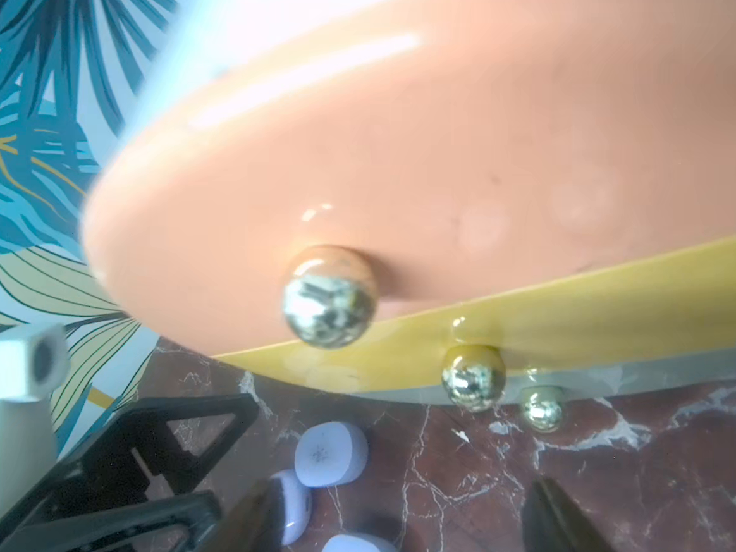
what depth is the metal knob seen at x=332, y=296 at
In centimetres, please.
7.4 centimetres

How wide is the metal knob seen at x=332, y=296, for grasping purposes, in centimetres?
1.7 centimetres

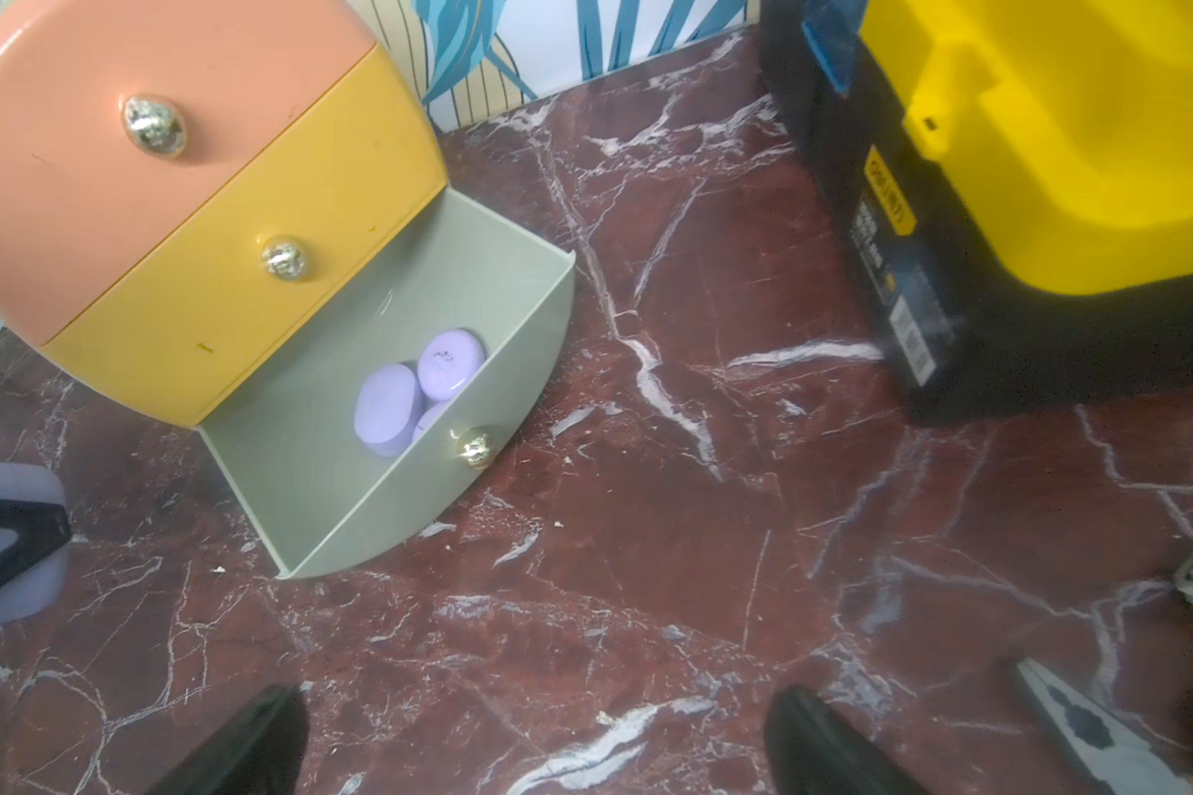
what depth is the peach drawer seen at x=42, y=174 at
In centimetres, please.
20.1 centimetres

